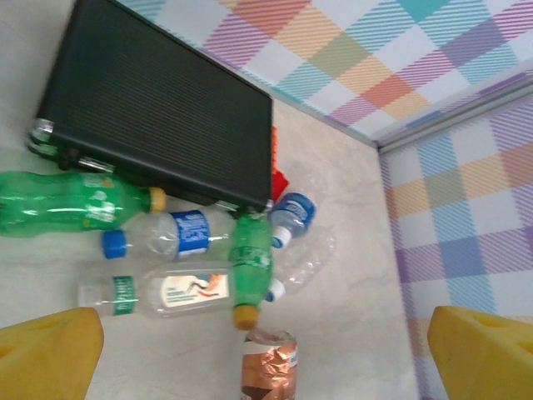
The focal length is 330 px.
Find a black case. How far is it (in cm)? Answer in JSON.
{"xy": [136, 103], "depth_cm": 36.9}
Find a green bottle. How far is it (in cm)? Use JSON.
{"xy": [39, 204], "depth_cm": 28.9}
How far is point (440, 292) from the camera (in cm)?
78.3
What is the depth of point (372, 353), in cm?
63.4
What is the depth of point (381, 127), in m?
0.868
